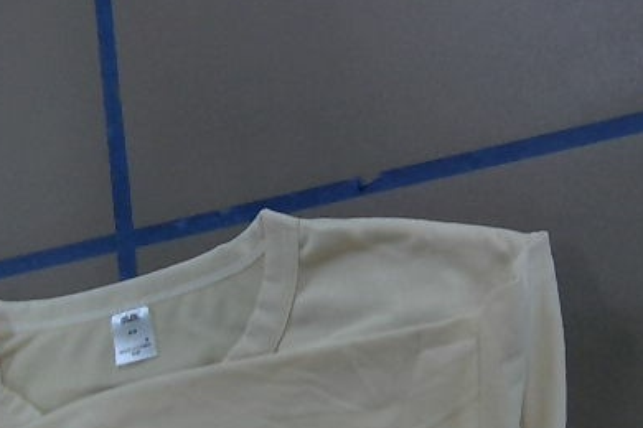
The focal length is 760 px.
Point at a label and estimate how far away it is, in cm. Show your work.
Location: (132, 328)
Opposite edges: (127, 310), (137, 360)
Span in pixels = sqrt((137 - 127)^2 + (360 - 310)^2) = 51 px
Physical span ≈ 2.6 cm
Depth = focal length * physical span / span in pixels = 760 * 2.6 / 51 = 38.7 cm
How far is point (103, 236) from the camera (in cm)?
39.8
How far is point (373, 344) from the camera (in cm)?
35.5
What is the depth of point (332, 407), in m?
0.350
